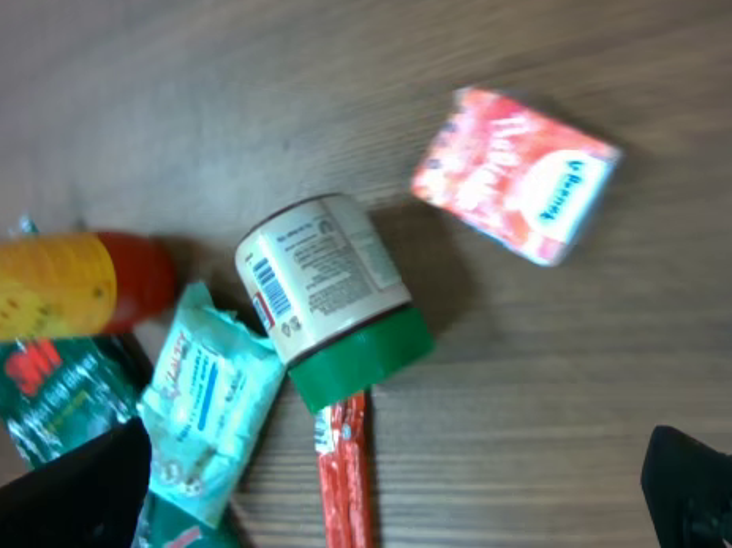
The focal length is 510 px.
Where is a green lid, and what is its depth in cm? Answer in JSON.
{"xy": [375, 351], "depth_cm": 21.0}
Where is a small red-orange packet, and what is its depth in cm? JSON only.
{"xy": [340, 428], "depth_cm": 27.4}
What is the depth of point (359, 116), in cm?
27.3
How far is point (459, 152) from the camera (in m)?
0.22
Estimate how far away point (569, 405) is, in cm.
23.9
